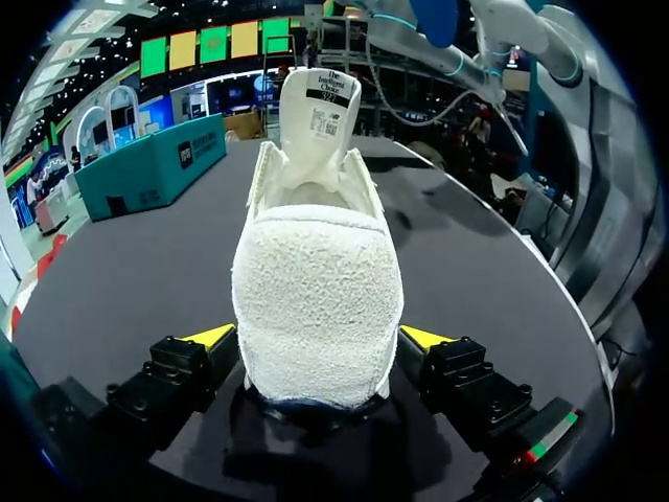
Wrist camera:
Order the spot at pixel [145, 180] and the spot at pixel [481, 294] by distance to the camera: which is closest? spot at pixel [481, 294]
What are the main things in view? A shoe, gripper, table, teal box and robot arm
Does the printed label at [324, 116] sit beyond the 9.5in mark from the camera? No
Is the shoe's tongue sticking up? Yes, it's sticking up.
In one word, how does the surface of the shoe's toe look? Fuzzy
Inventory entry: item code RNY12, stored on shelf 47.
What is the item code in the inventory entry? The item code is RNY12.
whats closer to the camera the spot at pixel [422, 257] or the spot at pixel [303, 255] spot at pixel [303, 255]
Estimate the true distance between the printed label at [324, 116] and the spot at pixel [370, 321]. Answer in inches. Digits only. 5.8
